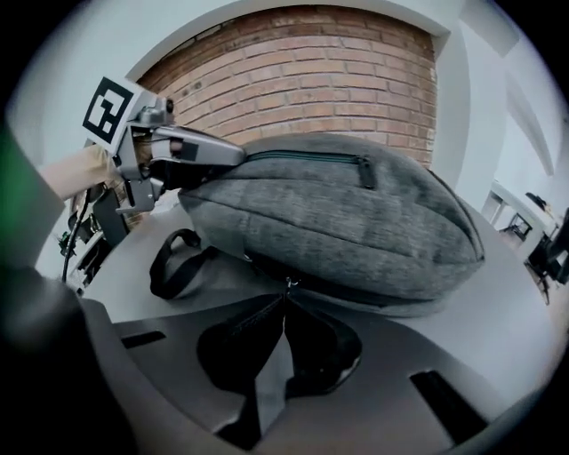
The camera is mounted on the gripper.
Prompt: does the camera sit more than 180 mm from the spot at pixel x=200, y=140
Reply YES or NO.
Response: NO

Prompt: What's the range from the camera to the spot at pixel x=182, y=137?
Response: 95 mm

Prompt: Is the spot at pixel x=228, y=163 farther from the camera than the spot at pixel x=292, y=108, or is it the other way around?
Response: The spot at pixel x=292, y=108

